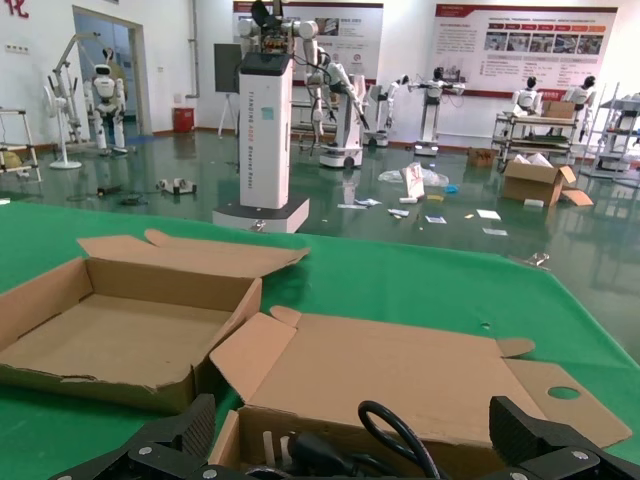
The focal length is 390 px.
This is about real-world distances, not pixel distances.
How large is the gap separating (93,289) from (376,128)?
6.88 m

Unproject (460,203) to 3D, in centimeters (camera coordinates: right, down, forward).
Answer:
(150.3, -42.3, 425.1)

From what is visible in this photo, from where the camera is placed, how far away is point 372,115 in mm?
6949

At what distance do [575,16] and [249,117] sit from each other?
603.3 cm

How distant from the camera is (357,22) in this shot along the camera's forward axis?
6576mm

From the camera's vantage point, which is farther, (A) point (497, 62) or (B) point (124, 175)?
(A) point (497, 62)

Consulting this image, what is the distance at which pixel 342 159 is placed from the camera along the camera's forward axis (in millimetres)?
5464

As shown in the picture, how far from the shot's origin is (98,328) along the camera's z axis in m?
0.46

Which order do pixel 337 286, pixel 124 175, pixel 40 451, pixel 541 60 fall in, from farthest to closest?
pixel 541 60, pixel 124 175, pixel 337 286, pixel 40 451

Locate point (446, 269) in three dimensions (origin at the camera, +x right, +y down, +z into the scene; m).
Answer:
(0.214, 0.047, 0.674)

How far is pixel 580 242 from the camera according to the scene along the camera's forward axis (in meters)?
3.31

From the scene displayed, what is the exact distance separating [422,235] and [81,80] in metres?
5.05

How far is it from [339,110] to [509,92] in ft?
10.10

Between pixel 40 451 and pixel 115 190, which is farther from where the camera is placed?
pixel 115 190

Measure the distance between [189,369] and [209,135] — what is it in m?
7.62

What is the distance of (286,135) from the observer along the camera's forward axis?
2643 millimetres

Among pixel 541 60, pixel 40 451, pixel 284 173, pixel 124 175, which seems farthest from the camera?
pixel 541 60

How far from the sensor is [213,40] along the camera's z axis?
7.02 metres

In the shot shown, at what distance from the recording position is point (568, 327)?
51.5 cm

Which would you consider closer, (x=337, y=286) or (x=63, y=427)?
(x=63, y=427)

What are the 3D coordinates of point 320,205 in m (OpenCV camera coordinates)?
(-0.016, -0.362, 3.855)

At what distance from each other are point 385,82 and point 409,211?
3.82 metres

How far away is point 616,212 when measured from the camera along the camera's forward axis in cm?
431.5
